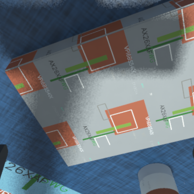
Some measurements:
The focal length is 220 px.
> Next: the book located at x=125, y=82 or the spot at pixel x=73, y=134, which is closer to the camera?
The book located at x=125, y=82.
> Is it the spot at pixel x=44, y=50 or the spot at pixel x=100, y=133 that's closer to the camera?
The spot at pixel x=44, y=50.
> Is the spot at pixel x=161, y=90 nearer the camera than the spot at pixel x=125, y=161, or is it the reverse?
The spot at pixel x=161, y=90.
> Tell me which of the spot at pixel x=175, y=176 and the spot at pixel x=70, y=72 sits nearer to the lens.
The spot at pixel x=70, y=72.
